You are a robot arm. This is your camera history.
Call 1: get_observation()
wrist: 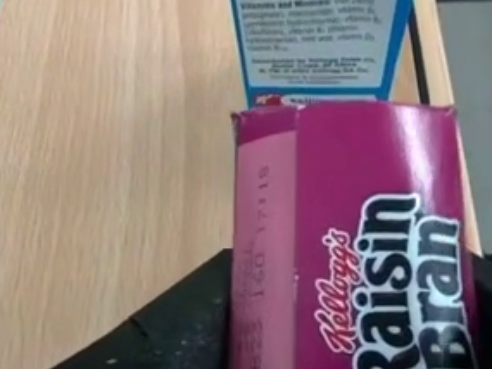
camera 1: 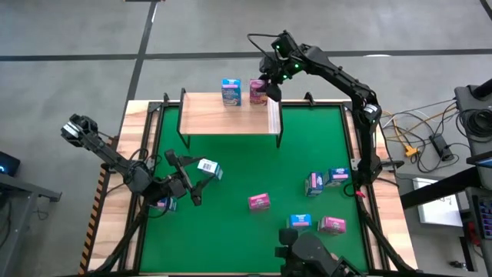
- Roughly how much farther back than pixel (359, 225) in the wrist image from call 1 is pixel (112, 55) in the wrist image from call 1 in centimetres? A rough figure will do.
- 19 cm
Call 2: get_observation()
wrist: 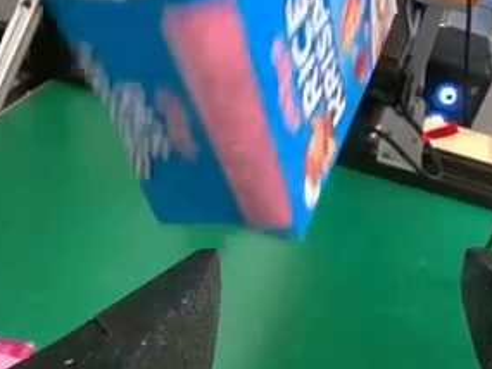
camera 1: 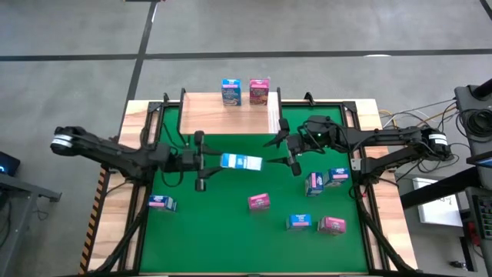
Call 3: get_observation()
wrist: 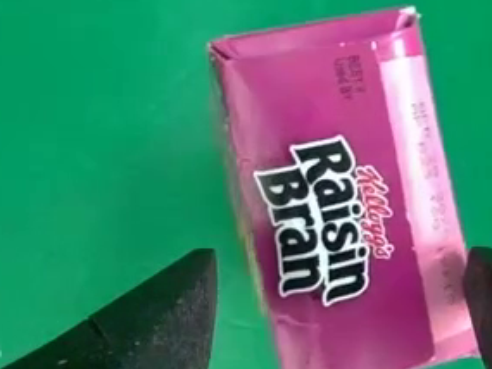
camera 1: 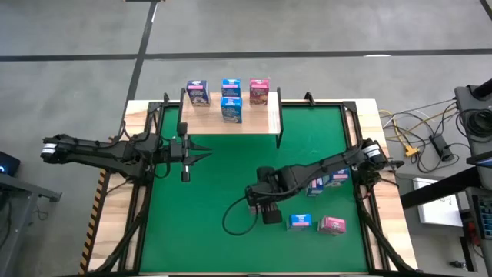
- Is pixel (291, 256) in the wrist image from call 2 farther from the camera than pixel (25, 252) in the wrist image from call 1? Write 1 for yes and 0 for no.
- 1
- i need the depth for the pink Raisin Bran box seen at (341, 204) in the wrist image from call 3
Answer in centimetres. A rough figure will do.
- 10 cm
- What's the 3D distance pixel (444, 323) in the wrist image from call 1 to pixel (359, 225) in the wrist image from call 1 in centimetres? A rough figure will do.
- 2 cm
